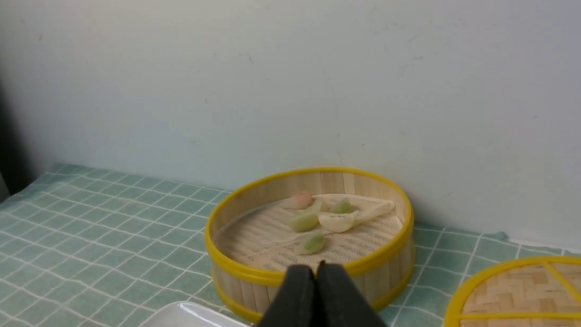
the plate at x=182, y=326 z-depth = 53.5 cm
line length pixel x=424, y=17 to the basket at x=246, y=270 = 35.7 cm
distance the plate at x=182, y=326 to pixel x=60, y=130 = 73.4 cm
the basket at x=246, y=270 camera distance = 51.7 cm
pixel x=371, y=93 camera depth = 64.7 cm
sensor-to-pixel x=565, y=208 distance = 57.1 cm
depth of pixel x=490, y=234 = 63.3 cm
real distance pixel x=548, y=194 to pixel x=565, y=208 = 2.6 cm
